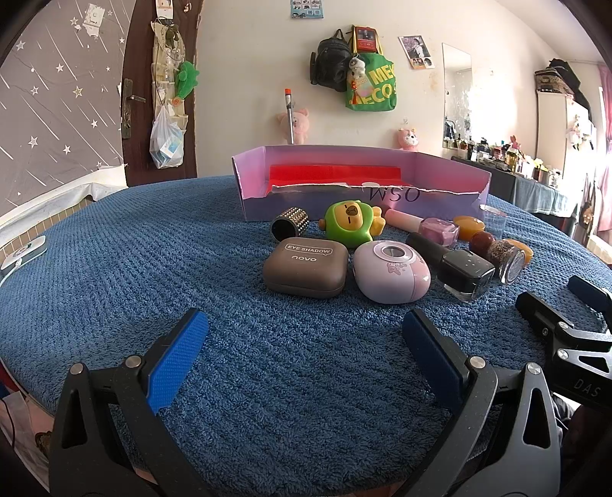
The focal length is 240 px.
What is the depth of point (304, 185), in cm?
21.3
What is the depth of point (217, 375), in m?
0.083
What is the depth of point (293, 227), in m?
0.185
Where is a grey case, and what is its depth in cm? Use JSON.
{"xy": [302, 266], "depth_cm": 13.2}
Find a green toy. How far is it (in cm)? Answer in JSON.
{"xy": [351, 223], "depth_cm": 17.5}
